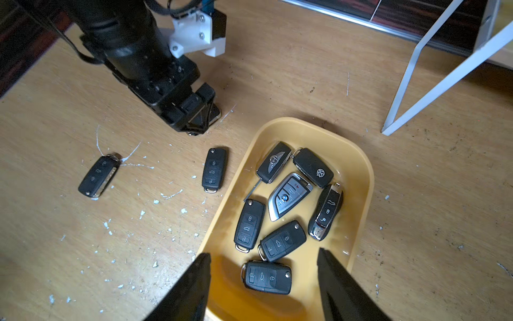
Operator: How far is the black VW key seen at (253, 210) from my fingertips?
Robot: 0.175 metres
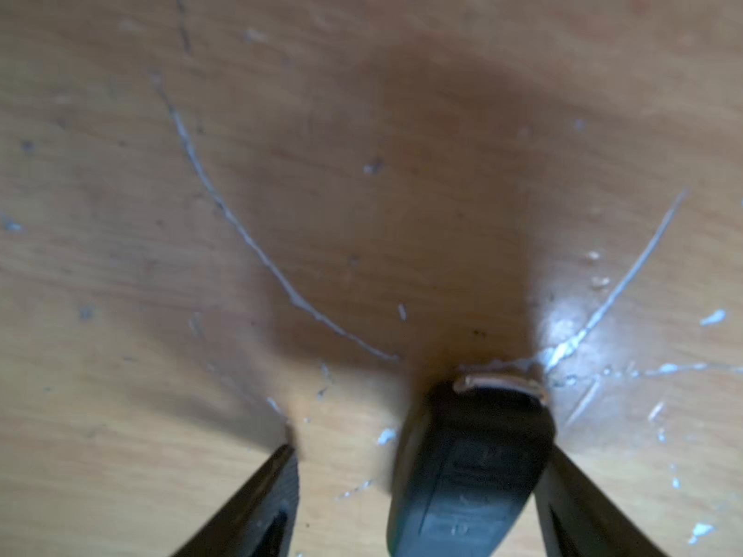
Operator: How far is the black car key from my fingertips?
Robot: 0.036 metres
